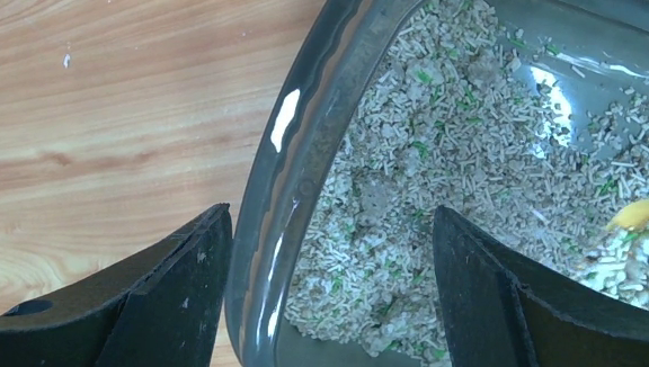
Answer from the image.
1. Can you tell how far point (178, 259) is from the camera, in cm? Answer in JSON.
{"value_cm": 9.9}
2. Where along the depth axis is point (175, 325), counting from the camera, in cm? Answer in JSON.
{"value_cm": 9.6}
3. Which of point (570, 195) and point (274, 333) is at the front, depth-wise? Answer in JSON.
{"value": "point (274, 333)"}
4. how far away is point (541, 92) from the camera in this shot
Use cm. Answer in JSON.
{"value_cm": 27.3}
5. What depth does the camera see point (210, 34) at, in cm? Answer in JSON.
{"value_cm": 29.3}
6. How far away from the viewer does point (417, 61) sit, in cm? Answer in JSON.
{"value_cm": 27.1}
